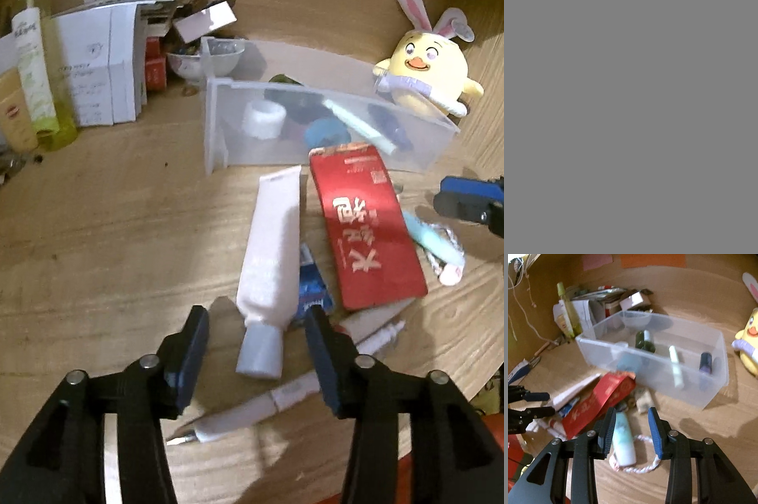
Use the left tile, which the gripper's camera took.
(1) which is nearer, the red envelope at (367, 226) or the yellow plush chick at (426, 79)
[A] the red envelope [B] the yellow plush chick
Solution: [A]
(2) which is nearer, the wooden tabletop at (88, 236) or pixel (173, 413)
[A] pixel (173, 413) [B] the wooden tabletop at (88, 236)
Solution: [A]
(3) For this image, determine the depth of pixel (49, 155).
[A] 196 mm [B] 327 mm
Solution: [A]
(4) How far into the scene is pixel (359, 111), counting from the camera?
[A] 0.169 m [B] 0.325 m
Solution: [A]
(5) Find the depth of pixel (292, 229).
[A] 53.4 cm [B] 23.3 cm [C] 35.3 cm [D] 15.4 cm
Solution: [D]
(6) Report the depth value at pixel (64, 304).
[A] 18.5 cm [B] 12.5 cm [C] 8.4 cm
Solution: [B]
